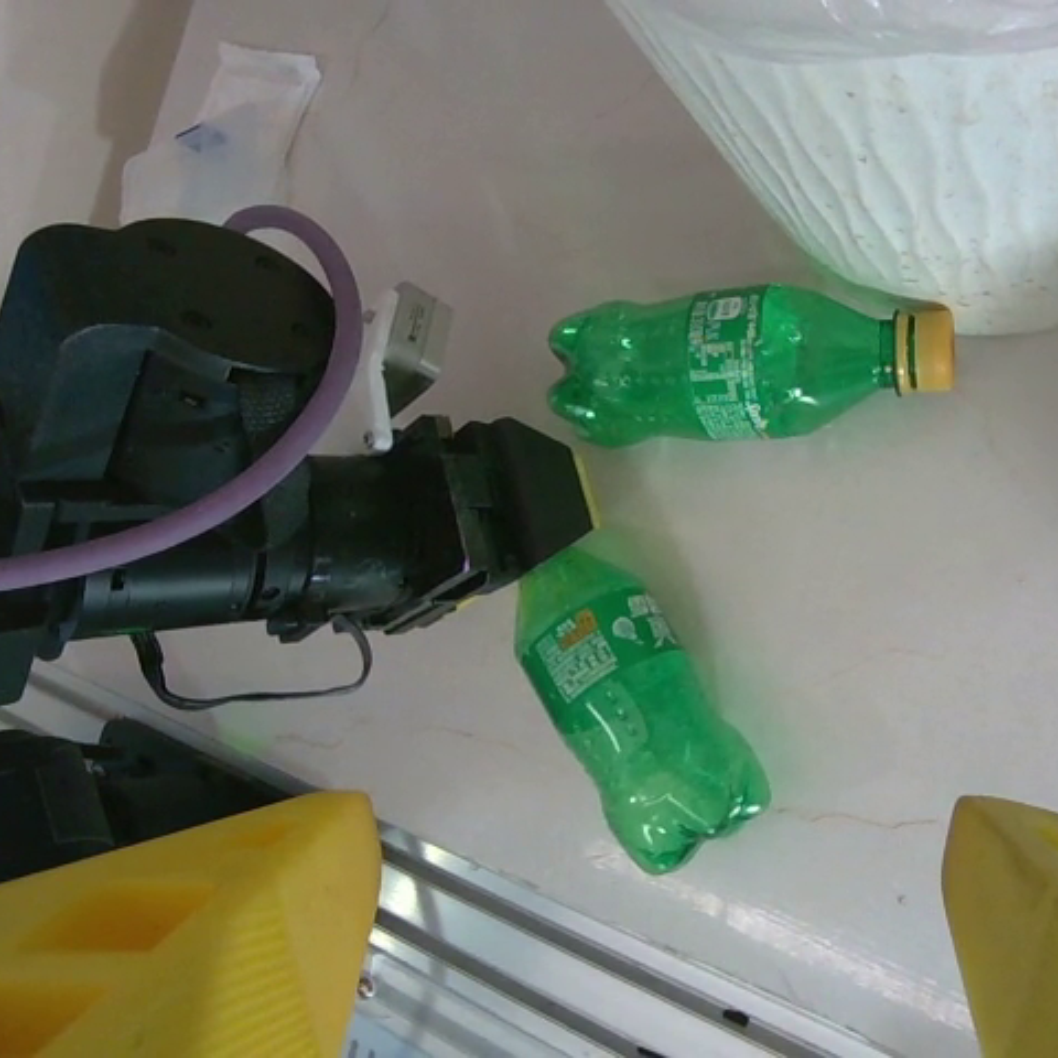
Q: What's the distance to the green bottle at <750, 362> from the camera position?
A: around 32.1 centimeters
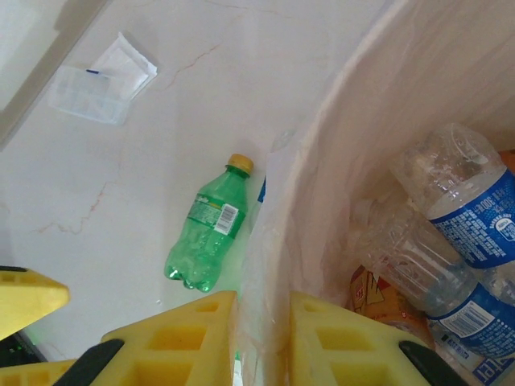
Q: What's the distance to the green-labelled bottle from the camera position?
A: around 34.1 centimeters
